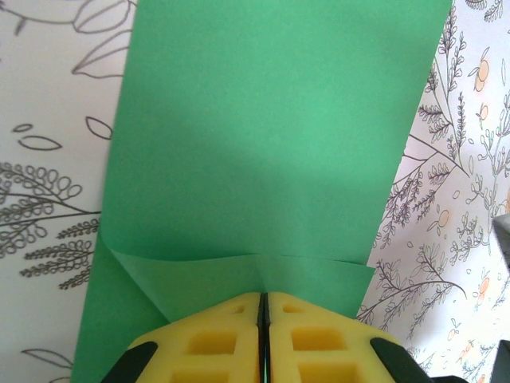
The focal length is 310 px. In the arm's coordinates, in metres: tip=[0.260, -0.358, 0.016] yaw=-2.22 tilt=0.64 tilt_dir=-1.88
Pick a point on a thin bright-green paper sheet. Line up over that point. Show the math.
Thin bright-green paper sheet: at (266, 111)
Going straight down, the gripper lands at: (261, 303)
Error right in the image ≈ 0.002 m
Error up in the image ≈ 0.057 m
Image right, in the arm's axes = (cos(yaw), sin(yaw)) = (cos(-2.22), sin(-2.22)) = (-0.605, -0.797)
Image up, in the arm's axes = (-sin(yaw), cos(yaw)) = (0.797, -0.605)
Move = error right * image right + error up * image up = 0.002 * (-0.605, -0.797) + 0.057 * (0.797, -0.605) = (0.044, -0.036) m
Target = tip + move = (0.260, -0.358) + (0.044, -0.036) = (0.304, -0.394) m
Length of the move = sqrt(0.044^2 + (-0.036)^2) = 0.057 m
Lined up before moving (within 0.02 m)? 0.057 >= 0.02, so no
